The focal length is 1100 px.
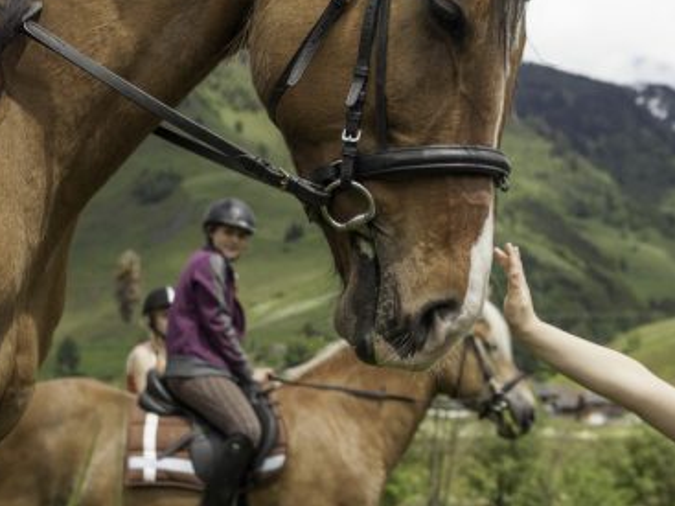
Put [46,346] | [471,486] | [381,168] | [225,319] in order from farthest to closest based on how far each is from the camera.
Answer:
[471,486] > [225,319] > [46,346] > [381,168]

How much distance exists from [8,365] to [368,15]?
131 cm

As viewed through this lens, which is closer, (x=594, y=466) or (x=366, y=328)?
(x=366, y=328)

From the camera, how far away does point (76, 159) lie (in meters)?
3.06

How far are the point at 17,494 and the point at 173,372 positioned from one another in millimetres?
1357

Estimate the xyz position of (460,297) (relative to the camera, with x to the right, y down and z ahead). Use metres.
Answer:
(0.32, 0.11, 2.81)

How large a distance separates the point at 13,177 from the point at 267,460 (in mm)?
5677

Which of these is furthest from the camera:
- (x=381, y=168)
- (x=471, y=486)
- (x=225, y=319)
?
(x=471, y=486)

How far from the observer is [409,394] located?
8889 mm

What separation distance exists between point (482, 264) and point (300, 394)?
613 cm

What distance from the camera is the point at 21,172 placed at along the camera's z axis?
9.23ft

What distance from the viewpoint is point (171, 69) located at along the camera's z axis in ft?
10.5

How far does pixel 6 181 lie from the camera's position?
2757 millimetres

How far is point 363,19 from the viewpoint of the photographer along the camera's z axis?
2997mm

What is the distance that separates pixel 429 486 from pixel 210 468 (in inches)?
2280

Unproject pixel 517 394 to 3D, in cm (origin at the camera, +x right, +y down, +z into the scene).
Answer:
(176, 138, 1063)

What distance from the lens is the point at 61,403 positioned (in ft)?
27.0

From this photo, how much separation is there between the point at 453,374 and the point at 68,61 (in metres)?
7.08

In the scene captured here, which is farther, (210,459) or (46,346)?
(210,459)

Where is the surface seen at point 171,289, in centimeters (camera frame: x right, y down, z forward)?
(-139, 32, 950)

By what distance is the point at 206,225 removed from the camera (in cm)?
874

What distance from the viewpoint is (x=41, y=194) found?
288 centimetres

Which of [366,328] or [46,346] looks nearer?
[366,328]
